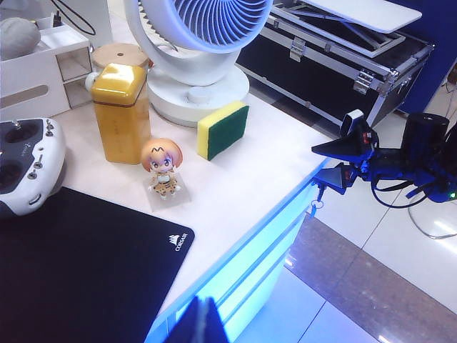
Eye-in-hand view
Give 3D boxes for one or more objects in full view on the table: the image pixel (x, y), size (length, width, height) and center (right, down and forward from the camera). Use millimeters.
- anime figurine: [159, 156], [50, 36, 99], [-94, 5, 461] mm

